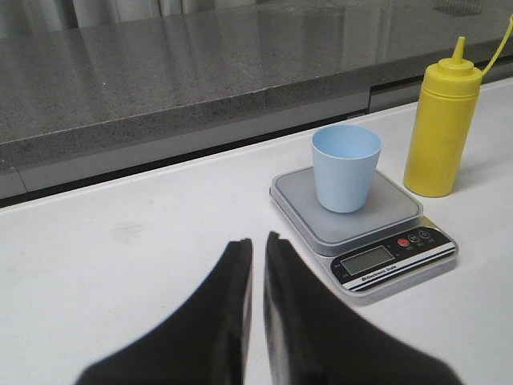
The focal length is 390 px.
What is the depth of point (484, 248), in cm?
44.9
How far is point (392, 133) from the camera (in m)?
0.680
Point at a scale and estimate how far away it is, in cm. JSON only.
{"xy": [374, 246], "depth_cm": 43.1}
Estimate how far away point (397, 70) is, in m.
0.713
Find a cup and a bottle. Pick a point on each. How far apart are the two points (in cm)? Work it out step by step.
Cup: pixel (346, 150), depth ~ 46.0 cm
Bottle: pixel (451, 84), depth ~ 44.1 cm
Offset in the image plane ~ 13.3 cm
Depth offset = 46.0 - 44.1 = 1.9 cm
Total distance = sqrt(offset in the image plane**2 + depth offset**2) = sqrt(13.3**2 + 1.9**2) = 13.4 cm
